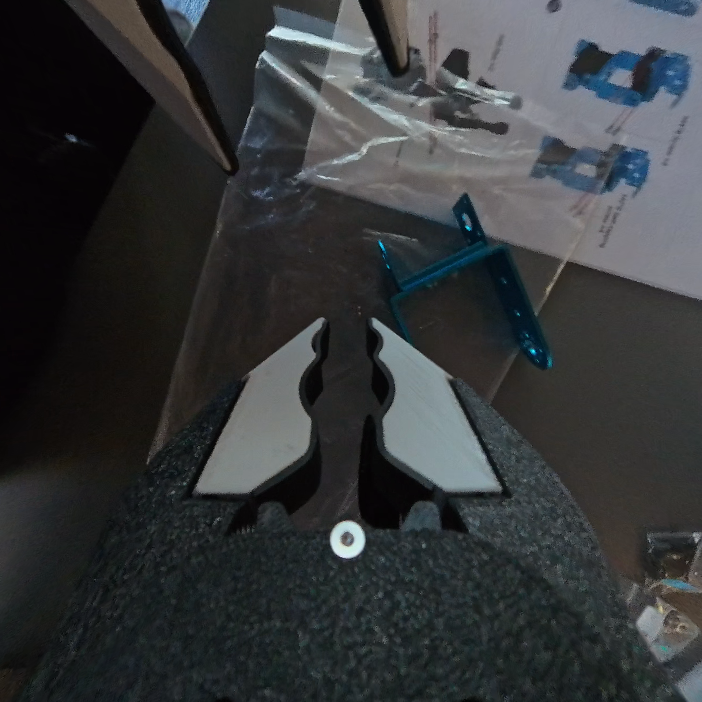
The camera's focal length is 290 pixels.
[INFO] distance camera to the surface at (49, 548): 20.2 centimeters
[INFO] the surface at (140, 210) depth: 16.1 centimeters
[INFO] the surface at (417, 310) depth value: 16.0 centimeters
[INFO] the surface at (84, 35) z-depth: 13.5 centimeters
[INFO] the surface at (684, 411) range from camera: 15.9 centimeters
